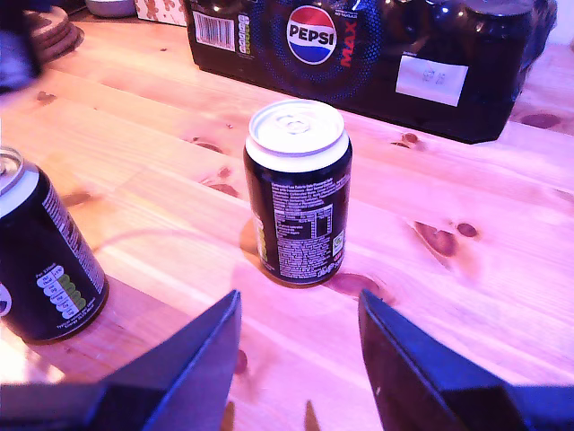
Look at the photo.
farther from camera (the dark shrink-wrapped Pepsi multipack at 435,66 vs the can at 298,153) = the dark shrink-wrapped Pepsi multipack
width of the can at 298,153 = 2.3 inches
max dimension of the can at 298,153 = 4.8 inches
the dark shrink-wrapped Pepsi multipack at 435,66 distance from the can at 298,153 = 9.0 inches
